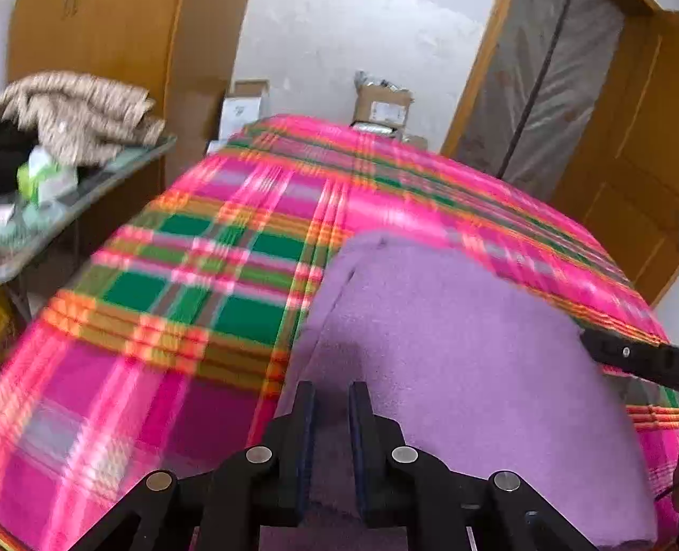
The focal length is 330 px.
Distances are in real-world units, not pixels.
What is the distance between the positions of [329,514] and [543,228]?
0.557 metres

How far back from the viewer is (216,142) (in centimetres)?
120.1

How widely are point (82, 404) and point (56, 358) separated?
0.118 feet

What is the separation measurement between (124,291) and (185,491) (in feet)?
0.507

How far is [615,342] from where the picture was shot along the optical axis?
0.531 feet

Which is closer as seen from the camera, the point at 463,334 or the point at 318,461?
the point at 318,461

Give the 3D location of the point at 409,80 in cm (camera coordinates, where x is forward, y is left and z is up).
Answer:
(116.6, -28.7, 81.4)

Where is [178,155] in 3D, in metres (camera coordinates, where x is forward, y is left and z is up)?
(0.964, 0.535, 0.417)

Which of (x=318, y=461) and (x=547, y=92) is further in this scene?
(x=547, y=92)

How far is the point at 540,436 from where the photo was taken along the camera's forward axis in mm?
128

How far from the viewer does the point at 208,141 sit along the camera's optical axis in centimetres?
118.3

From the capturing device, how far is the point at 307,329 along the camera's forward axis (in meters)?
0.161

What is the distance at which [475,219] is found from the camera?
400 mm

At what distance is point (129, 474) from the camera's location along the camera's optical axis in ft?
0.321

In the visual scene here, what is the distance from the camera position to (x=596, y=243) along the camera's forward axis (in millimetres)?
588

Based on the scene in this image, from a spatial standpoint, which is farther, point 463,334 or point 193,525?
point 463,334

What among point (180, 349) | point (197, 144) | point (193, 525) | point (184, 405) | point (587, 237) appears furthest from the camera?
point (197, 144)

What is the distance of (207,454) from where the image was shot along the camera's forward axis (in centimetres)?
11.7

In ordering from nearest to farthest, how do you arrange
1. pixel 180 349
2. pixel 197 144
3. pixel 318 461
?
pixel 318 461, pixel 180 349, pixel 197 144

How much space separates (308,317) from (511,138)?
1.814 m

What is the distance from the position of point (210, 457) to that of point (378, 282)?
128mm

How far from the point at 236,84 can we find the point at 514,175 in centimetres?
150.7

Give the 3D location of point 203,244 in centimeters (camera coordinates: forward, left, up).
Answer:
(22.5, 9.9, 2.4)
